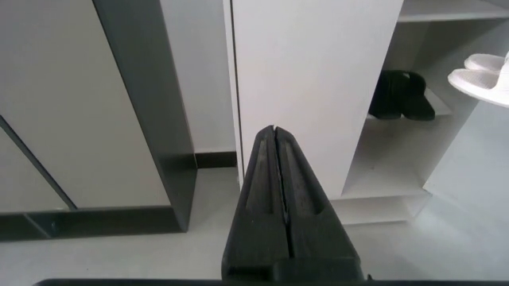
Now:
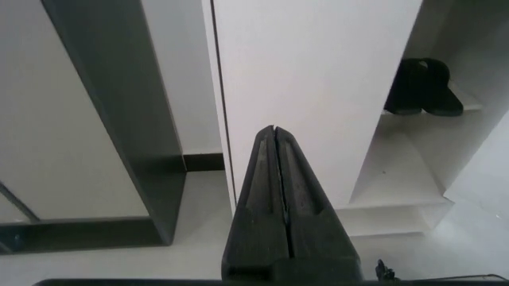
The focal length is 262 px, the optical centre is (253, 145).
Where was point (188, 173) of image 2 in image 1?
[198, 170]
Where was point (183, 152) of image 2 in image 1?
[194, 151]
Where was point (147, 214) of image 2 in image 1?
[169, 204]
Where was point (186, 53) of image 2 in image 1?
[201, 65]
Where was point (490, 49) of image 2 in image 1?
[457, 65]
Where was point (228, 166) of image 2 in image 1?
[240, 161]
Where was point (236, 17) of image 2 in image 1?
[251, 45]
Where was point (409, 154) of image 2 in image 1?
[395, 153]
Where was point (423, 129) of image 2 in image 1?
[407, 130]
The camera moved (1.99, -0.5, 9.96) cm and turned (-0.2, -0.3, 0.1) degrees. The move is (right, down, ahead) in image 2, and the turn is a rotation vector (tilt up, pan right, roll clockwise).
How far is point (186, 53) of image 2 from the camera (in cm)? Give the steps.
In image 1: (201, 65)
Lens distortion: small
With the camera's turn undone = (201, 65) rotated by (0.2, 0.3, -0.1) degrees = (202, 64)
Shift in x = 202 - 186 = 16 px
Pixels from centre = 202 - 253 = -51 px
Depth = (focal length × move right - pixels from centre × move ahead) / shift = (262 × 1.99 - (-51) × 9.96) / 16 = (521.38 - (-507.96)) / 16 = 1029.34 / 16 = 64.3 cm
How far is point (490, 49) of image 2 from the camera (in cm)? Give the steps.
In image 1: (457, 65)
Lens distortion: small
With the camera's turn undone = (457, 65) rotated by (0.2, 0.3, -0.1) degrees = (459, 63)
Shift in x = 459 - 490 = -31 px
Pixels from centre = 459 - 253 = 206 px
Depth = (focal length × move right - pixels from centre × move ahead) / shift = (262 × 1.99 - 206 × 9.96) / (-31) = (521.38 - 2051.76) / (-31) = -1530.38 / (-31) = 49.4 cm
